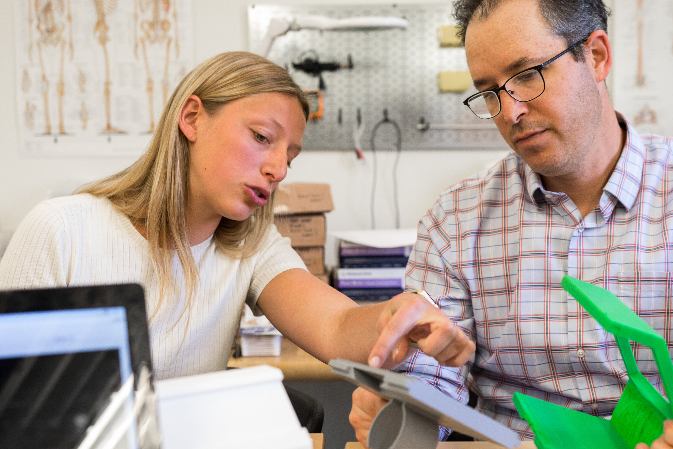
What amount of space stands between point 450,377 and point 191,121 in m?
0.67

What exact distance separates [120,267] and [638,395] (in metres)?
0.85

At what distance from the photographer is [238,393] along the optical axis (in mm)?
542

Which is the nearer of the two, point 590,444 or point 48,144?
point 590,444

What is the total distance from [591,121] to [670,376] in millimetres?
616

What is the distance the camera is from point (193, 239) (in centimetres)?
115

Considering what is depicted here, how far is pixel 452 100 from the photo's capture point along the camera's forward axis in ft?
7.48

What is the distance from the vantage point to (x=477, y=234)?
1195 millimetres

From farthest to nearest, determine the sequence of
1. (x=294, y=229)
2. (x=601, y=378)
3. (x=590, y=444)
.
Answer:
(x=294, y=229)
(x=601, y=378)
(x=590, y=444)

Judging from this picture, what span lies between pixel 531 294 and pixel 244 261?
1.82 ft

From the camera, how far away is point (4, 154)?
233cm

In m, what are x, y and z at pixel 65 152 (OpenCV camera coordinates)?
(-1.05, -0.27, 2.33)

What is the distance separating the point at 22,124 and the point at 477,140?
175 centimetres

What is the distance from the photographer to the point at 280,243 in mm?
1232

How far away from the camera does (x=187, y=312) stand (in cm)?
109

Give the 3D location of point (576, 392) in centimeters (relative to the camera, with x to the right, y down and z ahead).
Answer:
(43, 30, 105)

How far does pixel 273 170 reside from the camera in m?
1.09

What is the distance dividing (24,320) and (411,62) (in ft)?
6.68

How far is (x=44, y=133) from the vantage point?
2.32 meters

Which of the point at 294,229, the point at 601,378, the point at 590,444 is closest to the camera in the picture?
the point at 590,444

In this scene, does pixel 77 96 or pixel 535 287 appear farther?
pixel 77 96

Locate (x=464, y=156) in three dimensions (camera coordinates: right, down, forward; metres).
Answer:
(0.49, -0.26, 2.30)

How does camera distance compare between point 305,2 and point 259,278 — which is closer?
point 259,278
